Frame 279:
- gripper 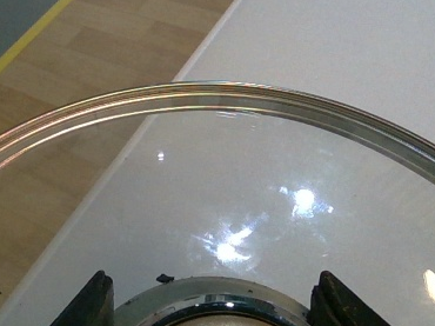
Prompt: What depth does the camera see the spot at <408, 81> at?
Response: 0.457 m

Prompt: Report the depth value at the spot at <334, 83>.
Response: 0.461 m

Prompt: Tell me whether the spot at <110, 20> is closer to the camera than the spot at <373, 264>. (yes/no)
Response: no

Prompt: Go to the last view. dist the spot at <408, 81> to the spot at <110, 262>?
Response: 0.316 m

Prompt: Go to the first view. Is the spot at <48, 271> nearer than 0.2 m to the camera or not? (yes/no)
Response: no

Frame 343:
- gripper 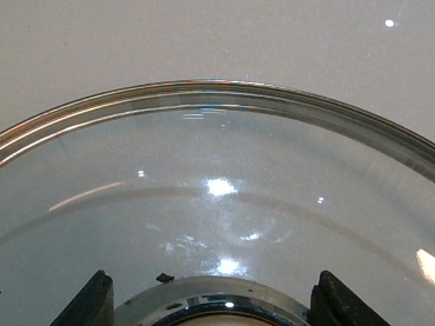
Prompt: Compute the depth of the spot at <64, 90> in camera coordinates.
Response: 0.222 m

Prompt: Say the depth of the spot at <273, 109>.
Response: 0.182 m

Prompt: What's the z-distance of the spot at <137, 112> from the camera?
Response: 0.181 m

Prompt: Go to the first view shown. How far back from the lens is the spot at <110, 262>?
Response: 0.357 m

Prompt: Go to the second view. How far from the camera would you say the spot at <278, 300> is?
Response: 0.085 m

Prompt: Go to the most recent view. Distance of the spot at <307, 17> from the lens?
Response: 0.265 m

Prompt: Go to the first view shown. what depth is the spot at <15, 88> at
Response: 1.617 m

